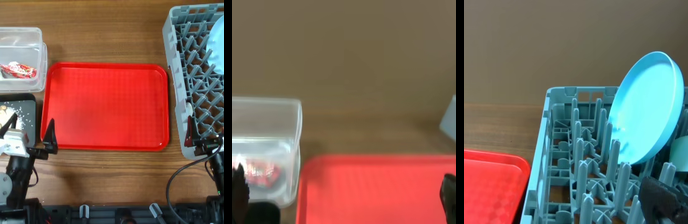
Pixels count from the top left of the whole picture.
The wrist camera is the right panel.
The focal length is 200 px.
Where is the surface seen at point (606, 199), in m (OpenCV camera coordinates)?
(0.042, 0.127, 0.302)

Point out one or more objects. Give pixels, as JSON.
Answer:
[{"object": "rack", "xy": [595, 156]}]

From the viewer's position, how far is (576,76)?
589 mm

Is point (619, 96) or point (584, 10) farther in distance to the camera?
point (584, 10)

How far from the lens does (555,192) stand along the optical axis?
12.92 inches

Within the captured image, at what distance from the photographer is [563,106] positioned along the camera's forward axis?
0.494 metres

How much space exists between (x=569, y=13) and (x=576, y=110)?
281mm

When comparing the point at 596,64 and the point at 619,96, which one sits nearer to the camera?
the point at 619,96

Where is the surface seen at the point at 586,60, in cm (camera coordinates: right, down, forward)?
(2.8, -14.2, 57.0)

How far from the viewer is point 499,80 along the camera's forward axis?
23.37 inches

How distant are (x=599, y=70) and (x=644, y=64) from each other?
0.730 feet

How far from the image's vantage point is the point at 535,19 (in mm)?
520

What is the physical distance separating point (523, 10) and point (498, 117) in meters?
0.296

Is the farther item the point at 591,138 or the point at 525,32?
the point at 525,32

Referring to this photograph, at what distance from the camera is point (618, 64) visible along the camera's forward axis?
0.576 m

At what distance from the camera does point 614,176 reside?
0.332 m

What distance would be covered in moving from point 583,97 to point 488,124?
0.258 metres

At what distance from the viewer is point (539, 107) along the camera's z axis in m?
0.617
